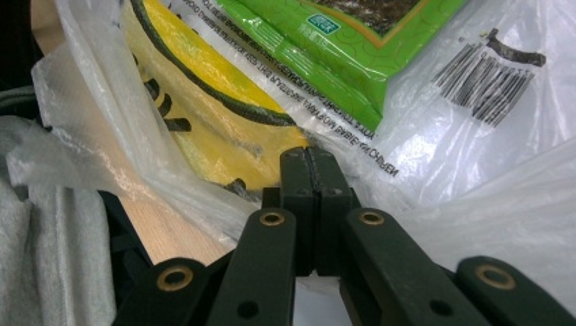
Operator: What distance separates the surface at <499, 181> from the surface at <533, 38> (inches)?
Robot: 2.2 inches
Operator: What's the depth of the surface at <410, 160> in this frame (inches)?
Robot: 4.3 inches
Operator: Is the surface at <544, 29> out past 3 inches from the camera? Write 1 for yes and 0 for no.
Robot: 1
Operator: Give the depth of the surface at <533, 38> relative to the camera. I need it in inches.
Robot: 4.2 inches
Operator: Please tell me the depth of the surface at <19, 265> as seen from the camera. I need it in inches.
Robot: 6.5 inches
Operator: Give me the direct distance from the surface at <410, 160> to the surface at <19, 265>. I need it in inches.
Robot: 8.3 inches
Operator: So how far away from us is the surface at <321, 69> in this picture (inches)?
Robot: 4.7 inches
